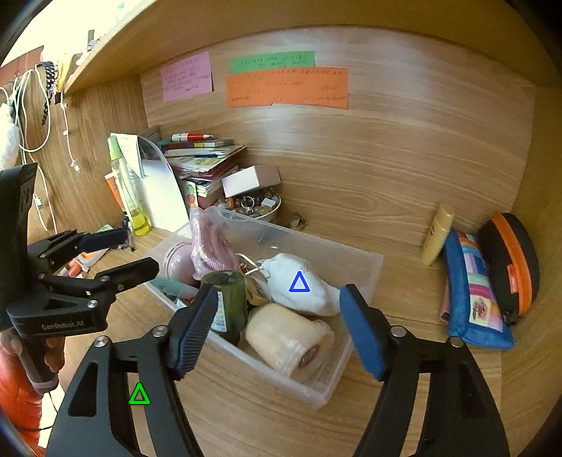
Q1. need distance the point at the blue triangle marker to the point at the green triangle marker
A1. 23.1cm

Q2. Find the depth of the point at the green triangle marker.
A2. 16.2cm

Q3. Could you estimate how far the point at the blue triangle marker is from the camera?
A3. 19.4cm

